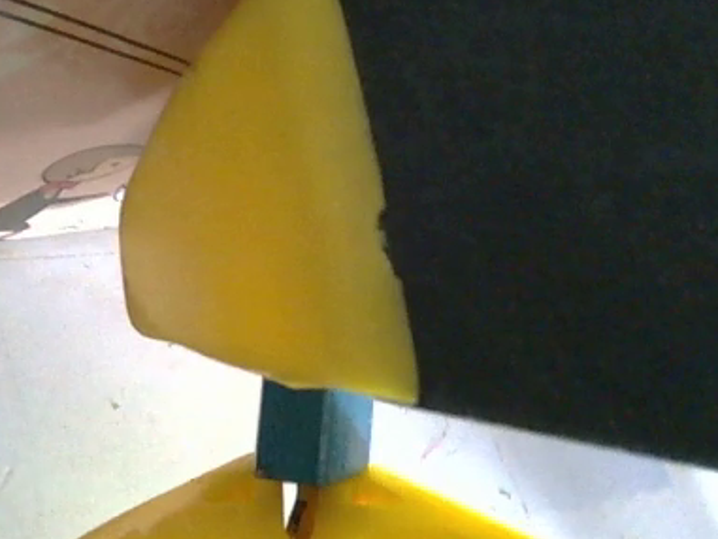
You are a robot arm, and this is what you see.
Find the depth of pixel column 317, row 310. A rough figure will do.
The depth is 0.05 m.

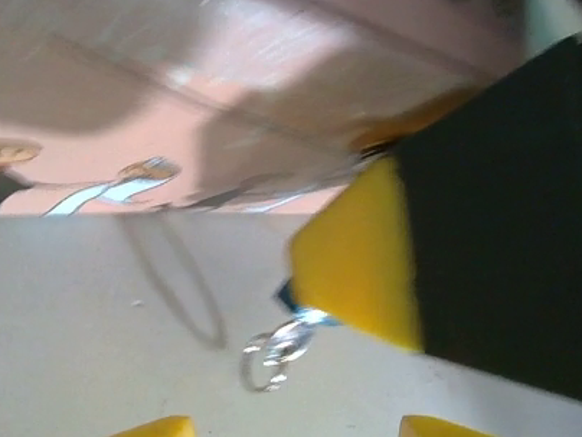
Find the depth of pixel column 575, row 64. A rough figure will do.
The depth is 0.08 m.

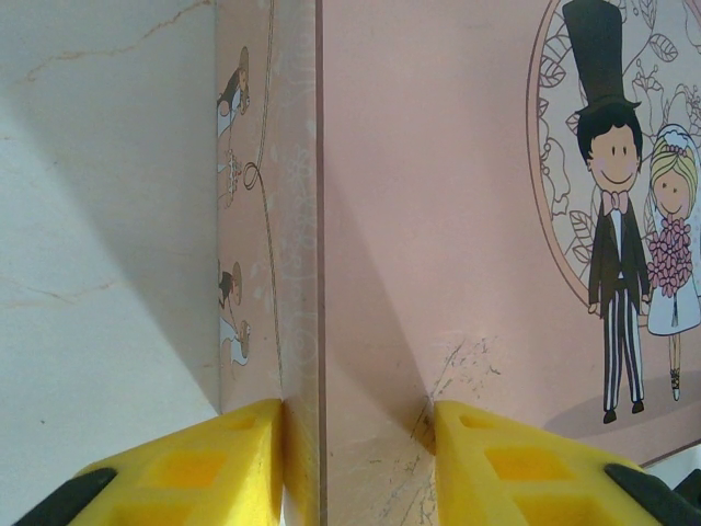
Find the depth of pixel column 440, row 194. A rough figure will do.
The depth is 0.10 m.

